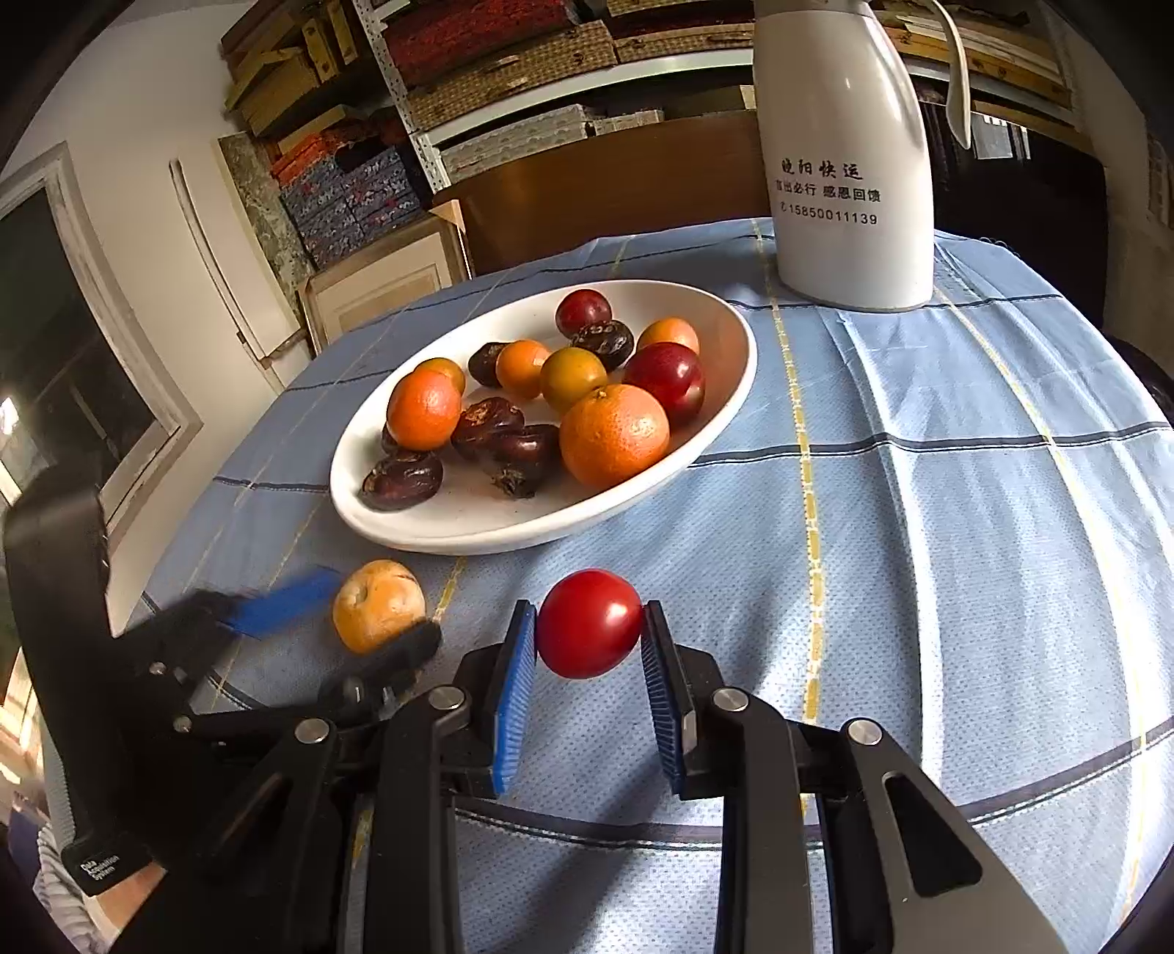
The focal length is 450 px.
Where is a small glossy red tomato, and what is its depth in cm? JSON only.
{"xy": [588, 621], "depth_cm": 11.6}
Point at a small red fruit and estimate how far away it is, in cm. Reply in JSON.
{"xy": [666, 369], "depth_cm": 19.7}
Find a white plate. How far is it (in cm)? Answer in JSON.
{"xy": [470, 514], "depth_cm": 21.7}
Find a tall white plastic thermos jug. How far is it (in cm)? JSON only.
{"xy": [845, 157], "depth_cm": 19.5}
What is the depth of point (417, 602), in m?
0.175
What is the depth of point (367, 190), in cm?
102.4
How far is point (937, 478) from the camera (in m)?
0.160
